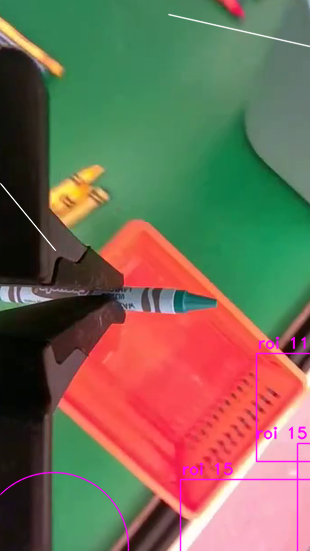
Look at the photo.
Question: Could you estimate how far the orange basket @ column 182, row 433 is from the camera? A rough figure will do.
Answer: 0.23 m

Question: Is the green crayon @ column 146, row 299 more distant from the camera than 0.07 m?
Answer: yes

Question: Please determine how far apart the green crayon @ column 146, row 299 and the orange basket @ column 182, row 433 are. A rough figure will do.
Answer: 0.17 m

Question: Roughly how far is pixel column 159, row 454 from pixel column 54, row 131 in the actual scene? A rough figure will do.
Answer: 0.25 m

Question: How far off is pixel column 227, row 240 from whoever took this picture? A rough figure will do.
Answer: 0.24 m

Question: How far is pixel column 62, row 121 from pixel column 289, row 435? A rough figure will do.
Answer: 0.31 m

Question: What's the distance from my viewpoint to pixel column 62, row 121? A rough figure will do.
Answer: 0.23 m

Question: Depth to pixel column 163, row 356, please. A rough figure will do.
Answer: 0.23 m

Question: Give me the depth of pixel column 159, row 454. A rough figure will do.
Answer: 0.20 m

